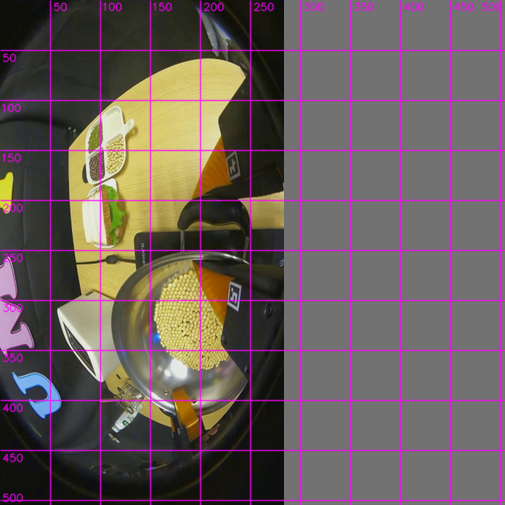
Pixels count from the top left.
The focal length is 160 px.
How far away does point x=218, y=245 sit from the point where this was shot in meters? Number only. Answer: 0.153
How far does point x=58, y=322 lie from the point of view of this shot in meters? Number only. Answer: 0.477
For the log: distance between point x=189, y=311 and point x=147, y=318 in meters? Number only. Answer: 0.071
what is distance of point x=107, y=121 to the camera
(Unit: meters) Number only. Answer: 0.242
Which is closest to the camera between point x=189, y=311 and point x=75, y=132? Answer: point x=189, y=311
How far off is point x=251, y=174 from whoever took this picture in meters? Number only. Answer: 0.043
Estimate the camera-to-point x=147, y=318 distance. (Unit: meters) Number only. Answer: 0.213
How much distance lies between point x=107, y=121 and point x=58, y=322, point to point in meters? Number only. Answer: 0.688
